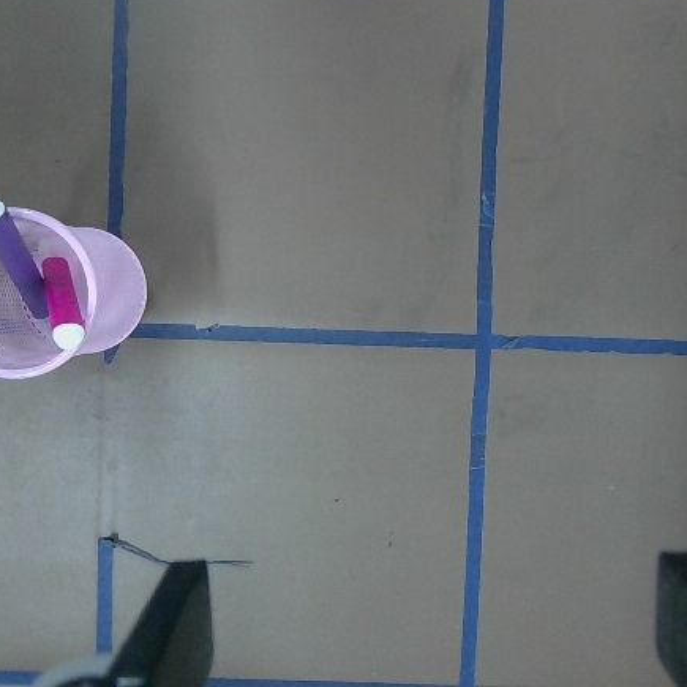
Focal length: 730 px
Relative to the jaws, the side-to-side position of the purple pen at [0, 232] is 195mm to the left.
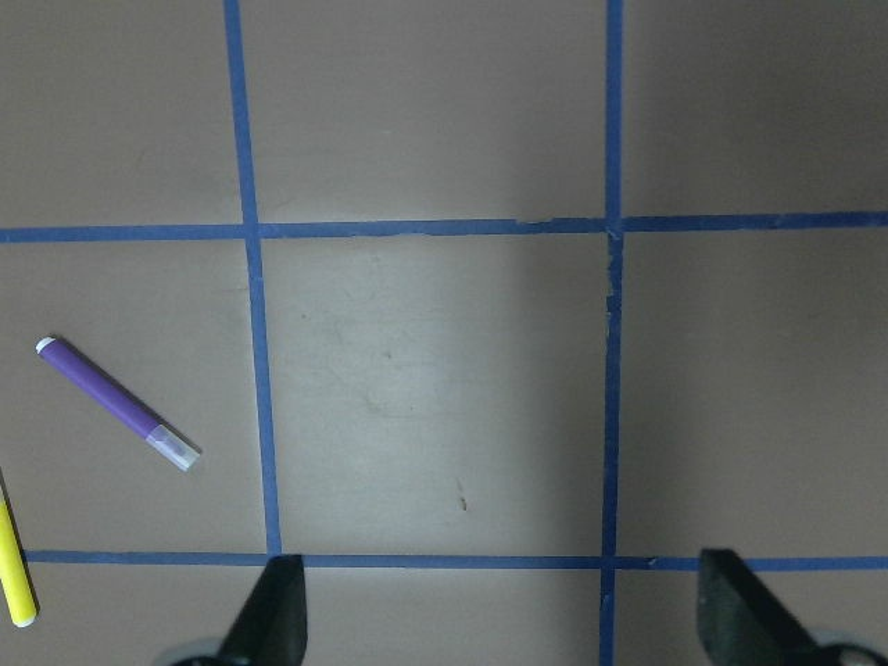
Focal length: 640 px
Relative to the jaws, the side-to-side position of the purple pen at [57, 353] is 283mm to the left.
